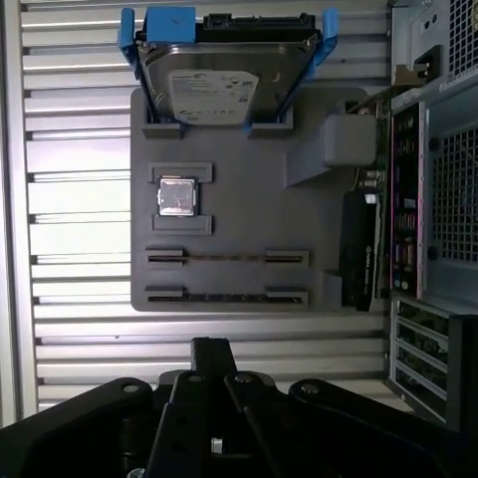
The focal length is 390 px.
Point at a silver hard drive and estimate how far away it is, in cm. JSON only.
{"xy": [222, 85], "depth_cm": 25.9}
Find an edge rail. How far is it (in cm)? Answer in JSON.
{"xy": [4, 199], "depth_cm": 37.2}
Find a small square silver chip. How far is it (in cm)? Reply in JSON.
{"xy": [177, 195], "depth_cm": 35.1}
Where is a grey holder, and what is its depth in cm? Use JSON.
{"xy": [327, 290], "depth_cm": 35.2}
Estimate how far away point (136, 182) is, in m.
0.363
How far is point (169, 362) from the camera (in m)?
0.380
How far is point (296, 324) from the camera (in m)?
0.373
